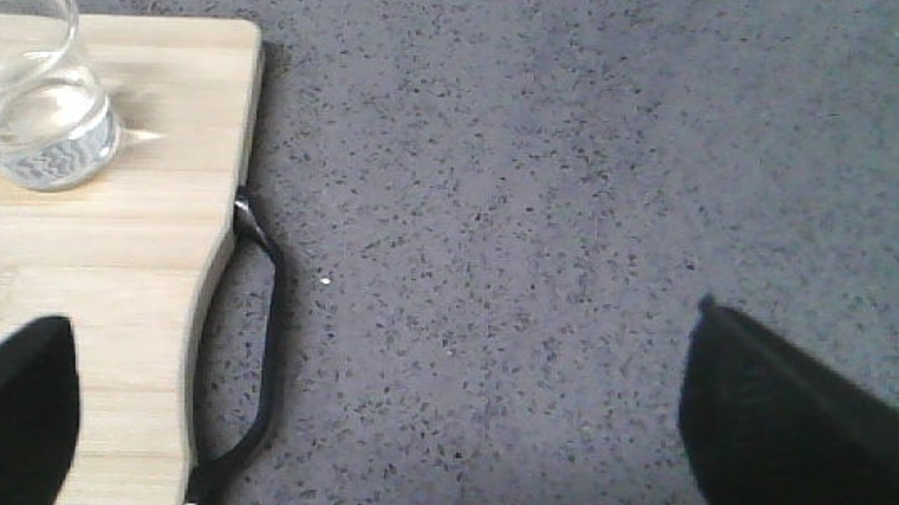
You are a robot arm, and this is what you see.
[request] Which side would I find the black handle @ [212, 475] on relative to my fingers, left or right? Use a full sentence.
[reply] With the gripper as reference, the black handle @ [212, 475] sits to the left.
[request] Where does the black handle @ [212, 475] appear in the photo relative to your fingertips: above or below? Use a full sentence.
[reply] The black handle @ [212, 475] appears below the fingertips in the photo.
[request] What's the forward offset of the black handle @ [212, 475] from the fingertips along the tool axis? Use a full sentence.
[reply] Depth-wise, along the approach, the black handle @ [212, 475] lies in front of the fingers by 91 millimeters.
